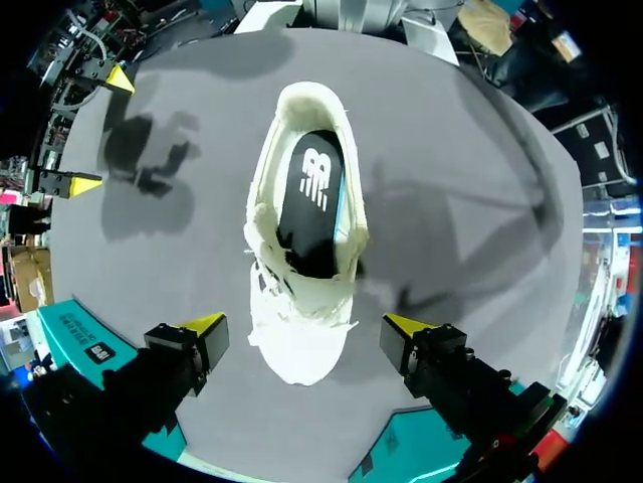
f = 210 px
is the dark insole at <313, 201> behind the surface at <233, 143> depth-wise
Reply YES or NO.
NO.
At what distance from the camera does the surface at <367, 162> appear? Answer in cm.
23.6 centimetres.
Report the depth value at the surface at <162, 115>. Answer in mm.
241 millimetres.
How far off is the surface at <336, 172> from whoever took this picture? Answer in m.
0.194 metres.
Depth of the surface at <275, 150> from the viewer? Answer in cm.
16.5 centimetres.
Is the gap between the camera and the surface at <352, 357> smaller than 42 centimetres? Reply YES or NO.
YES.
